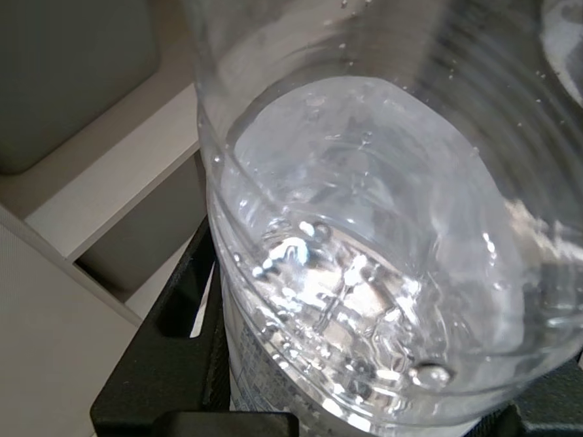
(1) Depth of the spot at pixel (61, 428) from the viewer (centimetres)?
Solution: 51.8 centimetres
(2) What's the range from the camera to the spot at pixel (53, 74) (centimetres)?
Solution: 40.9 centimetres
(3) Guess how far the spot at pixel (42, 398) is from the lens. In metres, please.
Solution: 0.457 metres
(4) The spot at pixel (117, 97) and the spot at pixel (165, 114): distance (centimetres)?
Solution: 7.5 centimetres
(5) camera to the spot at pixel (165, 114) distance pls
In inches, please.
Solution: 21.9 inches
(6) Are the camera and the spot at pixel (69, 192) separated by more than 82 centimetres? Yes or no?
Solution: no
